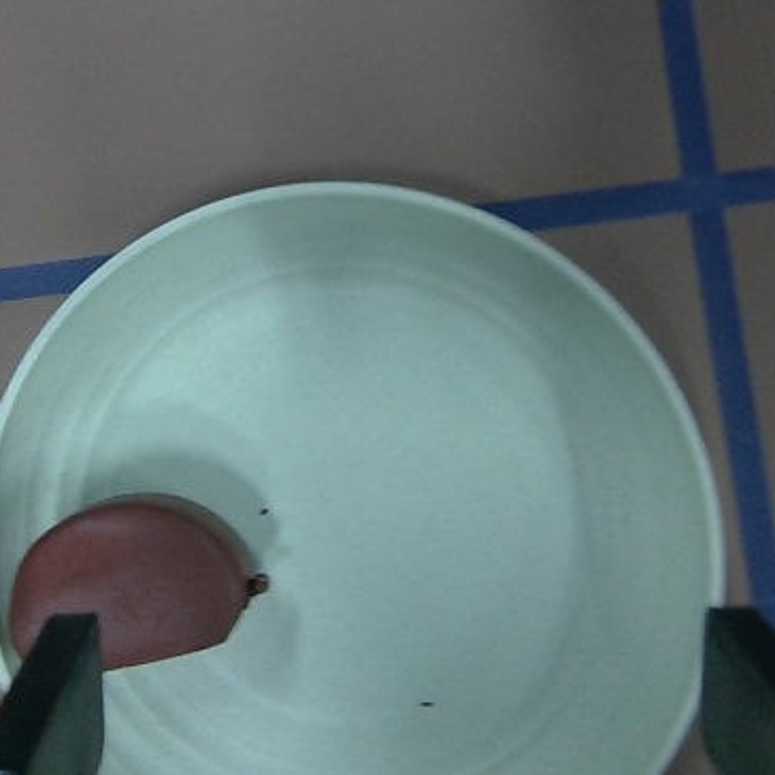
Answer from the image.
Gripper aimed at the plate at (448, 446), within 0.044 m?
Yep
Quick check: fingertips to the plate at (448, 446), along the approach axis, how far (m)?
0.121 m
